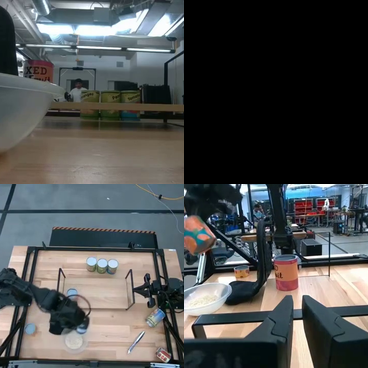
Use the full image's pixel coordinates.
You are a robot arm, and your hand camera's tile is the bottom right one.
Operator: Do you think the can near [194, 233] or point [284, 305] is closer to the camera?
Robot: point [284, 305]
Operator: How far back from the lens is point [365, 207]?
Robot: 478.7 cm
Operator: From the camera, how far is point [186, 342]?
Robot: 3.5 cm
